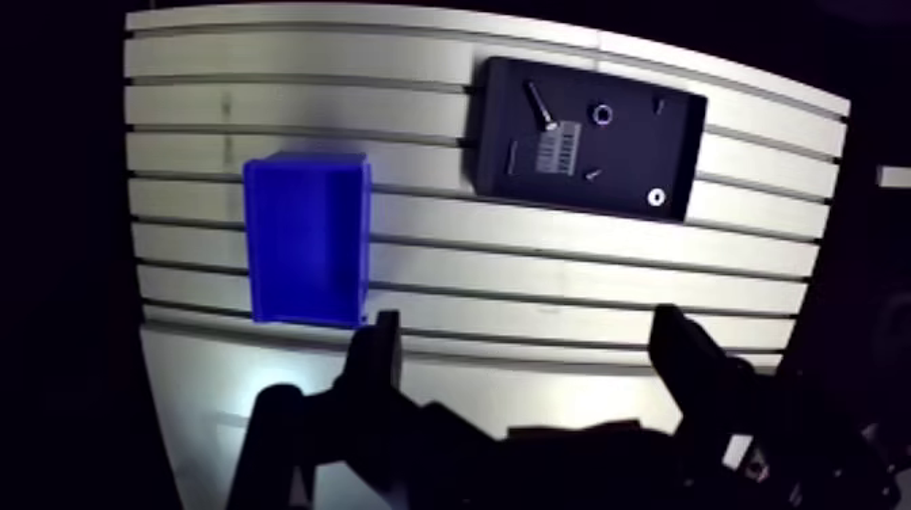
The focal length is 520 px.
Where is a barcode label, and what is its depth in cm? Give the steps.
Pixel: (557, 144)
Edges: (553, 173), (562, 122)
Apparent size = sqrt((562 - 553)^2 + (173 - 122)^2) = 52 px
Real size ≈ 4.9 cm
Distance = focal length * real size / apparent size = 520 * 4.9 / 52 = 49.0 cm
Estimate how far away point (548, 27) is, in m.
0.435
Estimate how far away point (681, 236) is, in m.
0.505
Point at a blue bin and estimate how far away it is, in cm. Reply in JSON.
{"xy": [305, 189], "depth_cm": 48.6}
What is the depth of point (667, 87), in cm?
43.4
